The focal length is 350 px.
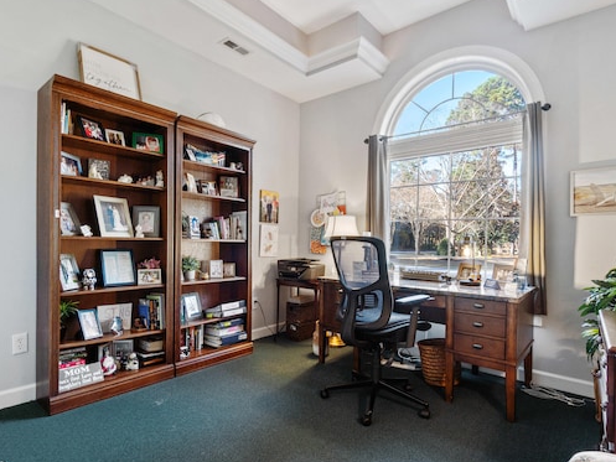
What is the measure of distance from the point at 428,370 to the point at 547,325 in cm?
95

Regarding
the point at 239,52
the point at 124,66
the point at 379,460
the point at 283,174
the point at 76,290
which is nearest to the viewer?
the point at 379,460

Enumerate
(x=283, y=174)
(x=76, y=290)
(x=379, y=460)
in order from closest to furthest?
(x=379, y=460) < (x=76, y=290) < (x=283, y=174)

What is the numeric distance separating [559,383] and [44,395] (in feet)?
11.5

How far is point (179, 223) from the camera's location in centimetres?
274

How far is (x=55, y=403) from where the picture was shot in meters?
2.06

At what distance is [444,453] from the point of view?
6.04 feet

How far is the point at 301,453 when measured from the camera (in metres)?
1.79

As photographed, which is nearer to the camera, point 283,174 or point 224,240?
point 224,240

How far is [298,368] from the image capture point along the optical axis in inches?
116

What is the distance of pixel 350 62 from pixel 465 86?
1.09 m

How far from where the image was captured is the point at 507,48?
2.97 m

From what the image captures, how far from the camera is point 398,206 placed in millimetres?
3654

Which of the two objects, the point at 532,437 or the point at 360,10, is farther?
the point at 360,10

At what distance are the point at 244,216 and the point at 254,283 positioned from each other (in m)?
0.84

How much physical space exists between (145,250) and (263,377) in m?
1.38

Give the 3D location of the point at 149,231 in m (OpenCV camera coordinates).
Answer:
(-1.26, 0.00, 2.71)

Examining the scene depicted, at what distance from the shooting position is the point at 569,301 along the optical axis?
2661 mm

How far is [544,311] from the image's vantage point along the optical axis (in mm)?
2689

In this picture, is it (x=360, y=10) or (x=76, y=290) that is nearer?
(x=76, y=290)

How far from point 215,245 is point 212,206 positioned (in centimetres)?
39

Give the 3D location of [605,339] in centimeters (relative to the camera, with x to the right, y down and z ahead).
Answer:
(120, 44, 149)

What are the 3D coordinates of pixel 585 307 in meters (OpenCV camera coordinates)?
(1.68, 0.47, 2.23)
